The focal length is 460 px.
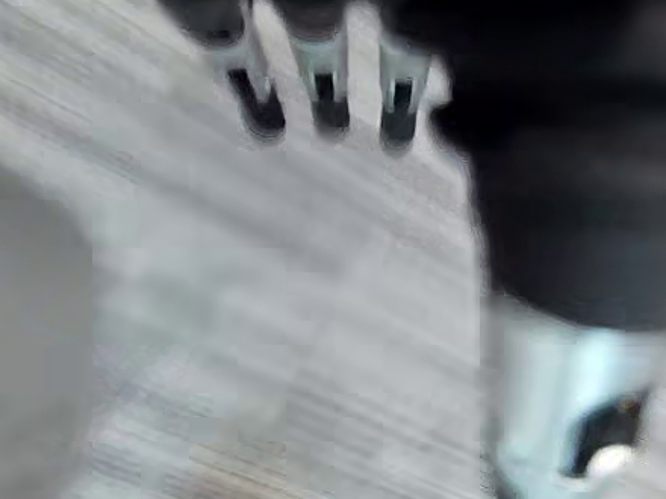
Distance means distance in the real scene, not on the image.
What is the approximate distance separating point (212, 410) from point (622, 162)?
0.541 metres

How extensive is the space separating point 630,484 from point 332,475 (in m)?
0.467

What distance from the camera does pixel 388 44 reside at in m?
0.142

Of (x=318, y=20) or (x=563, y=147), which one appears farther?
(x=318, y=20)

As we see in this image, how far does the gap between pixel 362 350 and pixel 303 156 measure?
0.808ft

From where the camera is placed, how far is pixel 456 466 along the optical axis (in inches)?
23.23

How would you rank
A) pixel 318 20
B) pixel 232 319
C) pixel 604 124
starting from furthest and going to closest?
pixel 232 319, pixel 318 20, pixel 604 124

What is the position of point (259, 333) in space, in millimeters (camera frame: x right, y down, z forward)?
(-81, 96, 540)

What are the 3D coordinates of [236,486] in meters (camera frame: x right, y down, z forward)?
(-0.103, 0.260, 0.530)

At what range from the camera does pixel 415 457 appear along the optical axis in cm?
57.5

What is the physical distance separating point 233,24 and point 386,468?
56.2 cm

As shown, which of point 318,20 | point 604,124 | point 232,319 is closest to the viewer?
point 604,124

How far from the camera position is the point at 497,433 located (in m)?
0.065

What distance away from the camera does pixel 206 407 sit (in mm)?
526

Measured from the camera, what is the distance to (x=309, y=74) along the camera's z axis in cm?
16.0

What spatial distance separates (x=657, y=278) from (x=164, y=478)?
562 millimetres

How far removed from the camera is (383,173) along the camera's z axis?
579 millimetres

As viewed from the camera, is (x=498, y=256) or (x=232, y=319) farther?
(x=232, y=319)

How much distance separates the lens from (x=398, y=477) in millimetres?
568

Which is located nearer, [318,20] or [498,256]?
[498,256]

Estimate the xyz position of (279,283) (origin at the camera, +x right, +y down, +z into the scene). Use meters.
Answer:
(-0.060, 0.040, 0.546)

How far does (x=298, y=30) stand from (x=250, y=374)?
46.4 cm

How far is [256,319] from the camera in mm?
540
